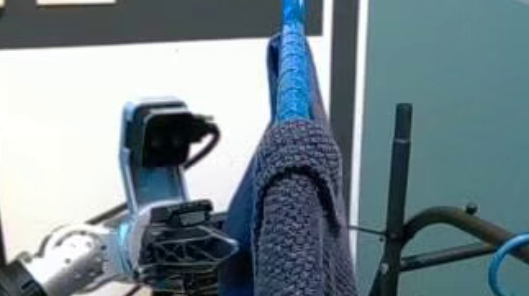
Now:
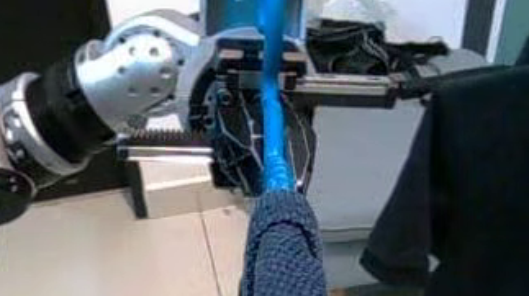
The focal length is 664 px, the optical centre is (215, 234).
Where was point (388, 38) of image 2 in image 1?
hidden
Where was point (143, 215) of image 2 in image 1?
out of view
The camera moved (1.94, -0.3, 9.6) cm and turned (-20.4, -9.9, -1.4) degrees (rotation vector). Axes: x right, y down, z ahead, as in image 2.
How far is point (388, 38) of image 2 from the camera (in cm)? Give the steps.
In image 1: hidden, so can't triangulate
Depth by eye ≈ 137.7 cm
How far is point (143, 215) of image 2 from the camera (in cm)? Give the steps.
In image 1: out of view, so can't triangulate
Depth by eye ≈ 169.9 cm
